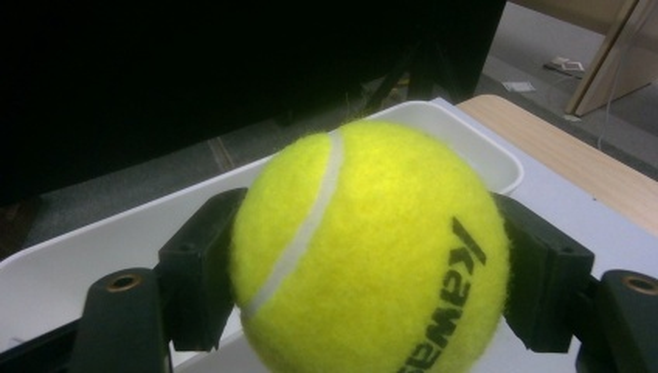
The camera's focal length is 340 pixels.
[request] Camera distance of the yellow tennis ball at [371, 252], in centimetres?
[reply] 5.0
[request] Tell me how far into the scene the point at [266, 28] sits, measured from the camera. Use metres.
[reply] 1.028
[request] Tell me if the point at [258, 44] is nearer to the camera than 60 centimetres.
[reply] Nope.
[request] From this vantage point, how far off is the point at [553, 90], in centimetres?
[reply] 163.1
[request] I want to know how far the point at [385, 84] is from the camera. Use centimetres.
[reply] 138.0
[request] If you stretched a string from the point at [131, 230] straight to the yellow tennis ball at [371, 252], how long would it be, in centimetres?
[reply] 18.1
